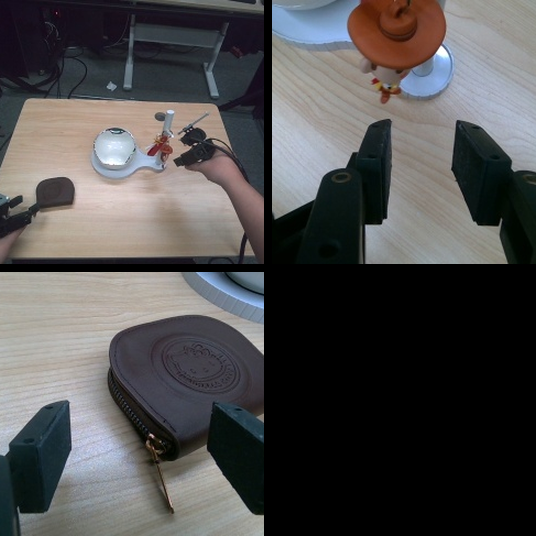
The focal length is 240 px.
Operator: Is the gap between the camera and the white stand at (263, 309) smaller than 60 cm? Reply YES or NO.
Robot: YES
Operator: what is distance of the point at (42, 504) to the camera
(in centimeters)
Robot: 6.8 cm
Operator: The point at (172, 422) further away than the point at (56, 395)? Reply YES or NO.
Robot: NO
Operator: Not the pixel distance, the real one: how far is the white stand at (263, 309) from the pouch at (193, 382)? (in centimeters)
Robot: 17.1 cm
Operator: The pouch at (193, 382) is how far from the camera? (in centimeters)
Robot: 13.8 cm
Operator: How much more distant from the viewpoint is the point at (172, 289) than the point at (27, 467)? (in centimeters)
Robot: 19.9 cm
